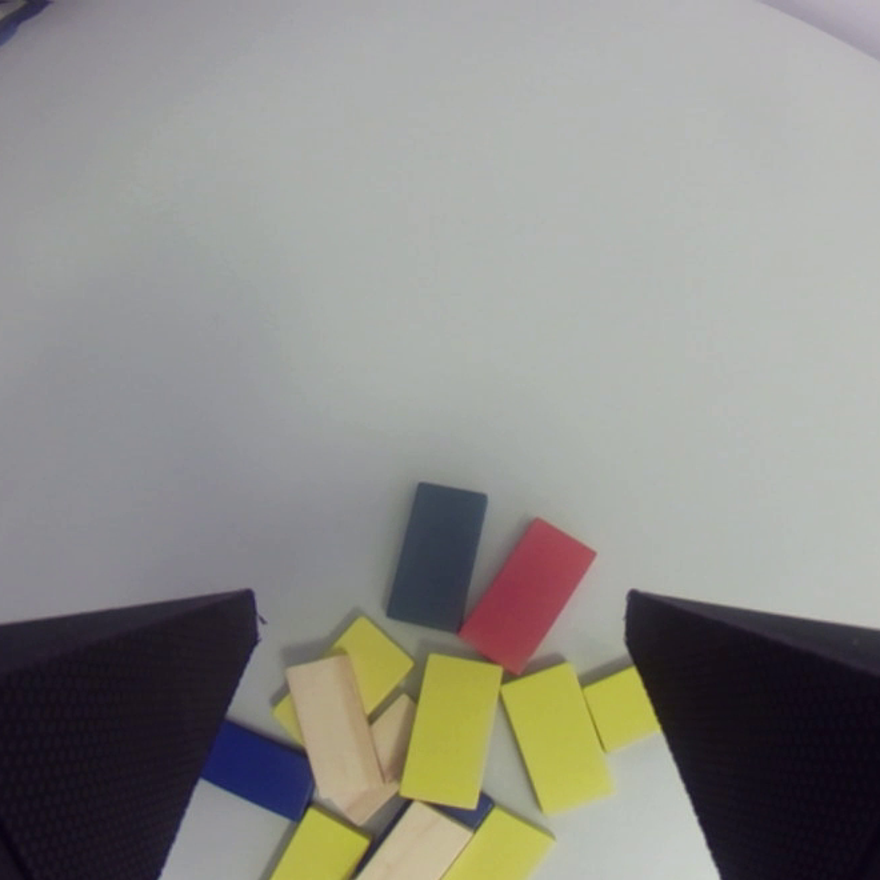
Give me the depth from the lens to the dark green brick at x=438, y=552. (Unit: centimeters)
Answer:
17.8 cm
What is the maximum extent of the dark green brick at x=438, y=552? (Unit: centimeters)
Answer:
4.2 cm
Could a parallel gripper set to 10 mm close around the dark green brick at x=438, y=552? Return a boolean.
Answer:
false
